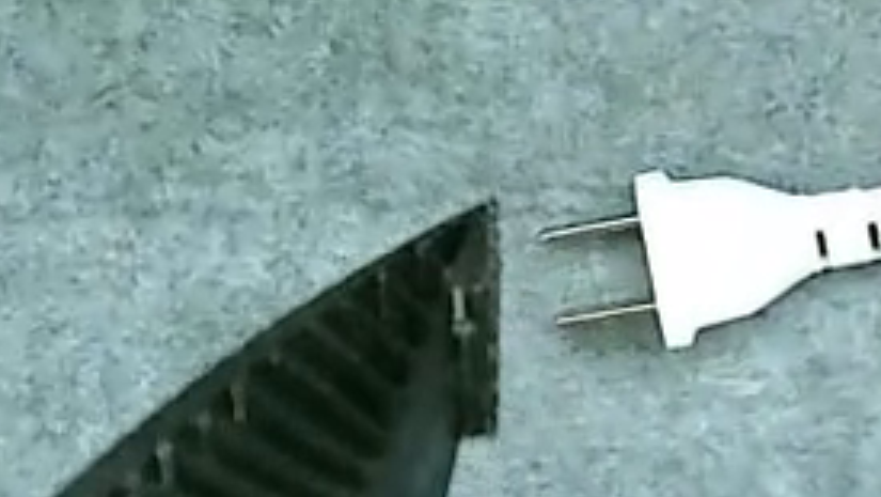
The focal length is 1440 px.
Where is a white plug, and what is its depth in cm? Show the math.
Position in the image: (732, 242)
Endpoints: (709, 179), (761, 310)
Size in pixels = √((761 − 709)² + (310 − 179)²) = 141 px
Physical size ≈ 1.9 cm
Depth = focal length × physical size ÷ size in pixels = 1440 × 1.9 ÷ 141 = 19.4 cm
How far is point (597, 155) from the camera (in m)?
0.209
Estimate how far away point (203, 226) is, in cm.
22.1
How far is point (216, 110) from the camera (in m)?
0.217
